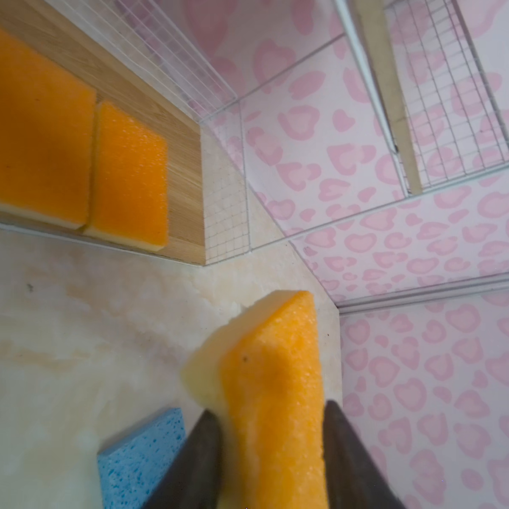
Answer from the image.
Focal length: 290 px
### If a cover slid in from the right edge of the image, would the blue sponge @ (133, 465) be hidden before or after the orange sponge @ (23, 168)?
Before.

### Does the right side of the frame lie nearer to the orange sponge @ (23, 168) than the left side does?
No.

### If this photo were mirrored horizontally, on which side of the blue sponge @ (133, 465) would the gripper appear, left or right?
Left.

